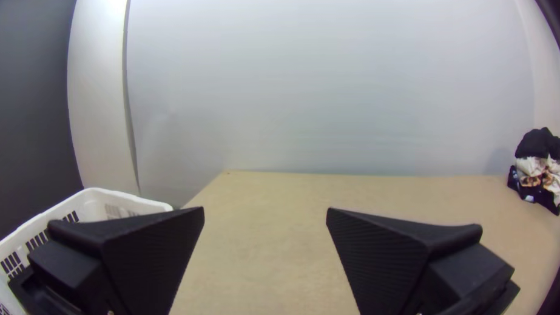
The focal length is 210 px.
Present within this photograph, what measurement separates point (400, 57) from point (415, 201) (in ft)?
1.297

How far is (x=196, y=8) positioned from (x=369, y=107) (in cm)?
58.0

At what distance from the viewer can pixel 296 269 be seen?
0.220m

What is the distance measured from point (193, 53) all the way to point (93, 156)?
0.705 meters

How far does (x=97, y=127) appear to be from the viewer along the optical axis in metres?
0.635

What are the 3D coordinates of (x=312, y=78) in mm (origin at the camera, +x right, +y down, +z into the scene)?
(88, -207, 520)

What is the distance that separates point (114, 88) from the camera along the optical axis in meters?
0.572

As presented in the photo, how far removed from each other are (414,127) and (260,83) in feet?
1.525

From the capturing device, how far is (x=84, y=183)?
0.746 meters

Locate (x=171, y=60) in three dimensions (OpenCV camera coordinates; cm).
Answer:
(-32.6, -30.0, 52.8)

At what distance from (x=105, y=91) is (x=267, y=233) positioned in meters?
0.817

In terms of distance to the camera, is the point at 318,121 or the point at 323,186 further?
the point at 318,121

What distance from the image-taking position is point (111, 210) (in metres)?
0.441

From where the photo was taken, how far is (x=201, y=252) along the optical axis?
0.242m

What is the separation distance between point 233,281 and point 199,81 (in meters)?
0.529

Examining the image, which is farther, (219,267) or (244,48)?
(244,48)

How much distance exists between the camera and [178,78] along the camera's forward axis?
1.793 ft

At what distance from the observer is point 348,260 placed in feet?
0.273

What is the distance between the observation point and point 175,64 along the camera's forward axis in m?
0.531

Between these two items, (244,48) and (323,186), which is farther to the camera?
(244,48)

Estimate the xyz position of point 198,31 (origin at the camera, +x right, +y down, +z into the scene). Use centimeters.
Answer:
(-22.8, -36.9, 49.4)

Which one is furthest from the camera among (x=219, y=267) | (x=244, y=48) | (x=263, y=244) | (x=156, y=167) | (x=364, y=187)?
(x=156, y=167)

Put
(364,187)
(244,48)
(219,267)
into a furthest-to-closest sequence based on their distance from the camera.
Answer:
(244,48) > (364,187) > (219,267)
